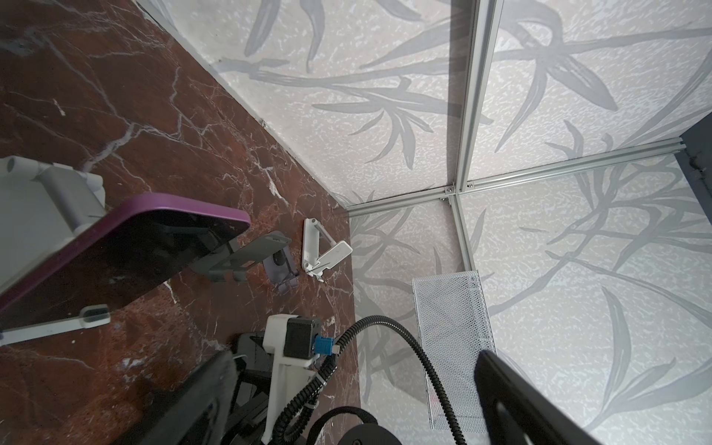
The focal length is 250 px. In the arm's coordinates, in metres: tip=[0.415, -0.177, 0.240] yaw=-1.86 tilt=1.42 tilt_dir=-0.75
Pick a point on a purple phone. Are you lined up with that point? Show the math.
Purple phone: pixel (159, 230)
Going straight down, the gripper lands at: (0, 388)
Offset right in the image ≈ -0.034 m, after correcting for the viewing angle (in raw pixels, the point is right of the landing spot)
Offset up in the image ≈ 0.056 m
Image right, in the arm's axes = (cos(yaw), sin(yaw)) = (cos(-1.86), sin(-1.86)) = (-0.285, -0.958)
Image up, in the arm's axes = (-sin(yaw), cos(yaw)) = (0.958, -0.285)
Move = offset right * image right + offset up * image up = -0.034 * (-0.285, -0.958) + 0.056 * (0.958, -0.285) = (0.063, 0.017) m
Goal = tip + move = (0.415, -0.177) + (0.063, 0.017) = (0.478, -0.160) m
Distance to move = sqrt(0.063^2 + 0.017^2) = 0.065 m
Lined up (within 0.02 m)? 0.065 >= 0.02, so no
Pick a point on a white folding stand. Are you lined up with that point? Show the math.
White folding stand: pixel (315, 263)
Going straight down, the gripper lands at: (0, 388)
Offset right in the image ≈ 0.326 m
Offset up in the image ≈ 0.230 m
Image right, in the arm's axes = (cos(yaw), sin(yaw)) = (cos(-1.86), sin(-1.86)) = (-0.285, -0.958)
Image up, in the arm's axes = (-sin(yaw), cos(yaw)) = (0.958, -0.285)
Move = offset right * image right + offset up * image up = 0.326 * (-0.285, -0.958) + 0.230 * (0.958, -0.285) = (0.127, -0.378) m
Goal = tip + move = (0.415, -0.177) + (0.127, -0.378) = (0.542, -0.555) m
Distance to move = sqrt(0.127^2 + (-0.378)^2) = 0.399 m
Lined up (within 0.02 m)? 0.399 >= 0.02, so no
